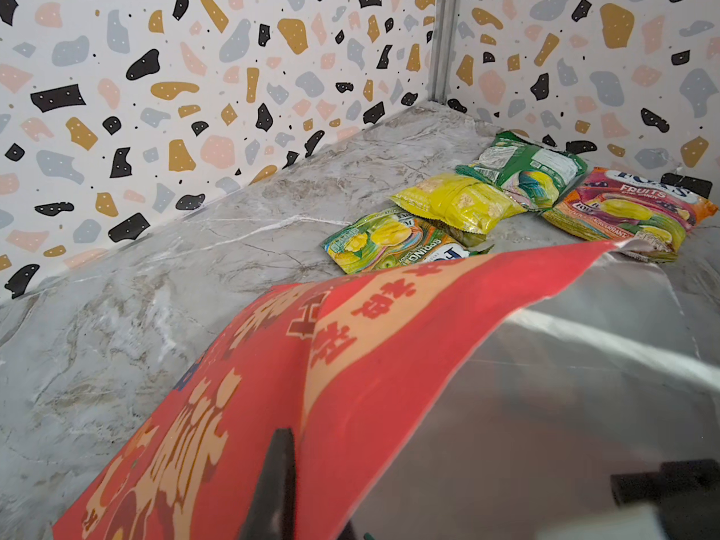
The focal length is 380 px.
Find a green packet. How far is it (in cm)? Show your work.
Position in the image: (391, 238)
Edges: (323, 246), (445, 230)
Span in pixels = sqrt((445 - 323)^2 + (246 - 230)^2) = 123 px
Actual span: about 15.0 cm
Depth = focal length * actual span / span in pixels = 380 * 15.0 / 123 = 46.3 cm
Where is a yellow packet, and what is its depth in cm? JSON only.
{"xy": [456, 199], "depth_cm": 47.4}
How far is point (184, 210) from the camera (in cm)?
62.2
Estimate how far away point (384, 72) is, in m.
0.727
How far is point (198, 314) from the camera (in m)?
0.443
